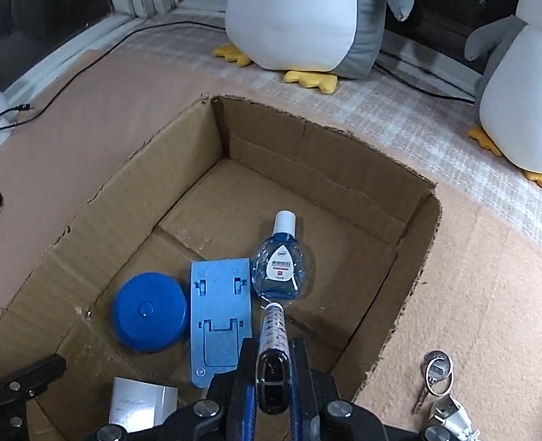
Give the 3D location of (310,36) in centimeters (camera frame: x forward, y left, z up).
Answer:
(27.1, -3.8, 18.2)

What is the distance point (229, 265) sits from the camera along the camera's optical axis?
188mm

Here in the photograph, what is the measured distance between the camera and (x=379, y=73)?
331mm

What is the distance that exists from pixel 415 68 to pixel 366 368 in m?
0.367

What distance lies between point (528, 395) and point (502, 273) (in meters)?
0.098

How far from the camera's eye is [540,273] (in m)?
0.193

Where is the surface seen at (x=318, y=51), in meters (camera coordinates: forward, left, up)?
(0.283, -0.046, 0.172)

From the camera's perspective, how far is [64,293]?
0.165 metres

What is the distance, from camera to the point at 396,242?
19.7cm

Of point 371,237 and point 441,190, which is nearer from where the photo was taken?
point 371,237

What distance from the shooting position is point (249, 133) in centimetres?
22.1

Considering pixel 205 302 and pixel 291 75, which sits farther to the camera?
pixel 291 75

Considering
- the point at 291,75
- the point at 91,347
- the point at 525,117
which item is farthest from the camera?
the point at 291,75

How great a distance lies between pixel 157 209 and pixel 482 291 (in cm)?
24.3

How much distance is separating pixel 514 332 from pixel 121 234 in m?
0.290

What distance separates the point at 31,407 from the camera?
5.64 inches

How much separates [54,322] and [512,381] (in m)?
0.319

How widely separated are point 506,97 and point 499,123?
1.15 inches

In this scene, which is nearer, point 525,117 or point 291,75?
point 525,117

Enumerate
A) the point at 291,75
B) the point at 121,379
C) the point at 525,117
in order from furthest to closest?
the point at 291,75 → the point at 525,117 → the point at 121,379

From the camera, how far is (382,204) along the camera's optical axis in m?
0.190

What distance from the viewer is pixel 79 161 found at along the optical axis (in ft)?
0.887

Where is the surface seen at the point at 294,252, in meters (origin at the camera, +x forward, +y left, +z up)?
(0.183, -0.014, -0.018)
